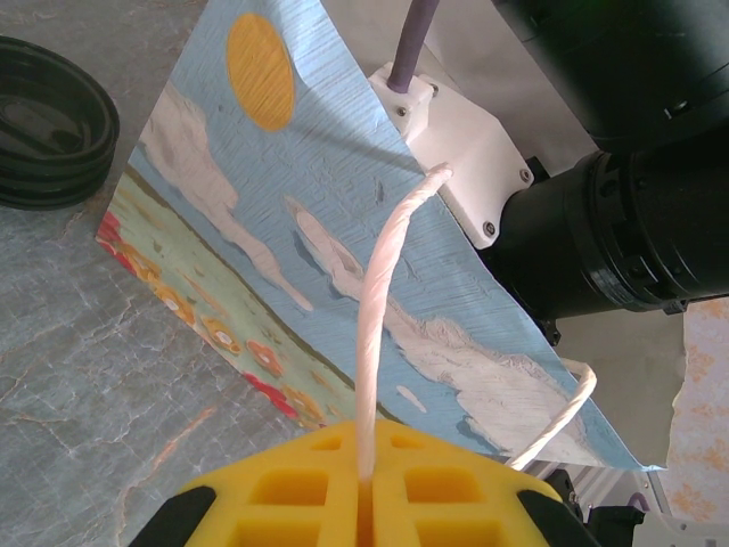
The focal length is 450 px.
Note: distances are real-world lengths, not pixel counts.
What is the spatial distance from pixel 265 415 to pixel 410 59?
28.5cm

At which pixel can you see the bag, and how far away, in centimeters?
(263, 218), 16.9 centimeters

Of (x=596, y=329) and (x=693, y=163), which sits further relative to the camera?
(x=596, y=329)

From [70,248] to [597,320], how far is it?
0.33m

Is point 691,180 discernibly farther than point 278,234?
No

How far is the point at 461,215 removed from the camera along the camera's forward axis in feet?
0.57

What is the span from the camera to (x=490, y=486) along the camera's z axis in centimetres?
6.4

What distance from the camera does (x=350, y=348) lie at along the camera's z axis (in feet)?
0.68

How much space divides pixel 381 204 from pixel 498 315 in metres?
0.05

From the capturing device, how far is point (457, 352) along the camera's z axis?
0.16 metres

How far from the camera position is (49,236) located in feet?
0.95

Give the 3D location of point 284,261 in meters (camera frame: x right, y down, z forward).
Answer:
(-0.031, -0.005, 0.185)

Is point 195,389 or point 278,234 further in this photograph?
point 195,389

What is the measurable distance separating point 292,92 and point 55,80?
24.0 centimetres

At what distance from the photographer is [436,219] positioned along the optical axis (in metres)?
0.12

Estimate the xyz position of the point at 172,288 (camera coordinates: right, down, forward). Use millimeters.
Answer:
(-122, 9, 292)

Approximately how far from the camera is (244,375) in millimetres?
344

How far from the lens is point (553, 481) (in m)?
0.53
